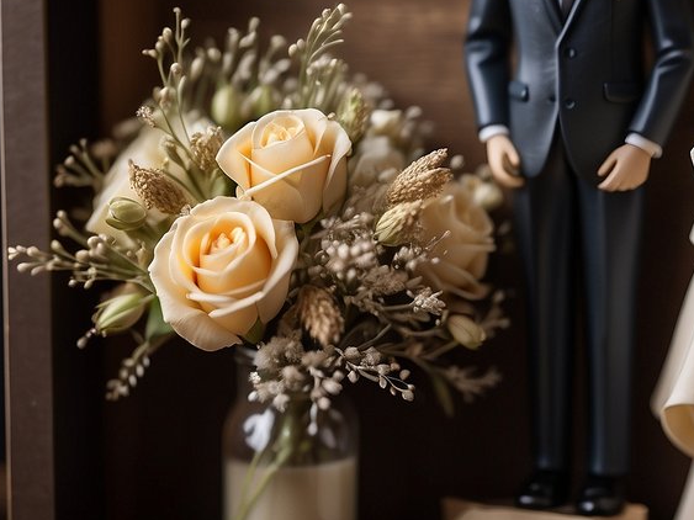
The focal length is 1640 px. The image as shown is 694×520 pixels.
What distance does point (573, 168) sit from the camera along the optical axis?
988 mm

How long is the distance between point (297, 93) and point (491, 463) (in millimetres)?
288

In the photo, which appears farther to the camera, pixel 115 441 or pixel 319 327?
pixel 115 441

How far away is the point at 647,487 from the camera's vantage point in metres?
1.08

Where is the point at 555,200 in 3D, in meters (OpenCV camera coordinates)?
(0.13, -0.04, 1.00)

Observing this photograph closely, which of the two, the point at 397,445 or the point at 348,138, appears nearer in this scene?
the point at 348,138

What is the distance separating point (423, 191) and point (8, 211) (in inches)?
9.3

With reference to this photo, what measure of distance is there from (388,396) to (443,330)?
0.11 m

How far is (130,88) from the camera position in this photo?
1059 mm

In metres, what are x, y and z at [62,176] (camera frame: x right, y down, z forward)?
(-0.16, -0.05, 0.96)

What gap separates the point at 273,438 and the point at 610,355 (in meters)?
0.21

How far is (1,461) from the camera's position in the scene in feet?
4.85

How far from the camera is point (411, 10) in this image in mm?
1077

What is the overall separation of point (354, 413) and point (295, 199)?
17 cm

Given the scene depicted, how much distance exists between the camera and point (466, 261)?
0.98 meters

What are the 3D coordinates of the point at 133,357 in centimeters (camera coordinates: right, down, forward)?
(-12, 6, 96)

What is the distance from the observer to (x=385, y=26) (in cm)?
108

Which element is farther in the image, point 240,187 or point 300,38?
point 300,38

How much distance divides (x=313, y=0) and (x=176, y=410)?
0.97 feet

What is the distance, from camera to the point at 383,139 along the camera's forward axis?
3.32ft

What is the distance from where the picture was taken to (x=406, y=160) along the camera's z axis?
1.05 metres
